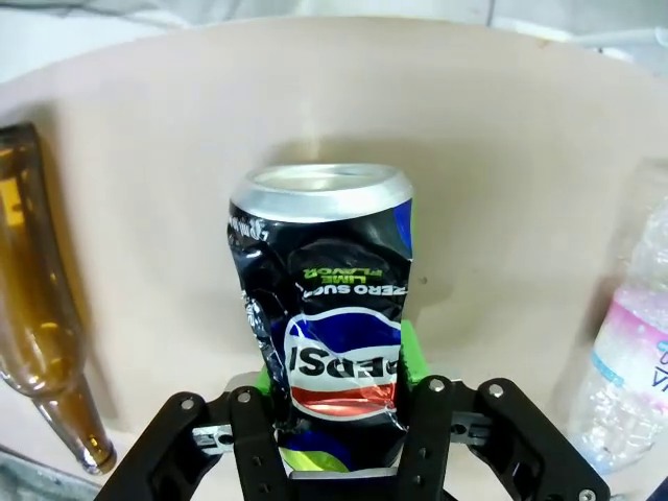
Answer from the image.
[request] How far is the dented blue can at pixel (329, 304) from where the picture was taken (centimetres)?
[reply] about 10.0 centimetres
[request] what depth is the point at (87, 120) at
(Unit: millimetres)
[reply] about 121 millimetres
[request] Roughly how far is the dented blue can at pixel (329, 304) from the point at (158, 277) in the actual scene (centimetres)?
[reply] about 8.8 centimetres
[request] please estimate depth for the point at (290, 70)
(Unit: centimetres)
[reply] about 11.4 centimetres
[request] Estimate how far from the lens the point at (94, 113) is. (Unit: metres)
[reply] about 0.120 metres
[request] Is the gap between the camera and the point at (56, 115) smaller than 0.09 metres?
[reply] no
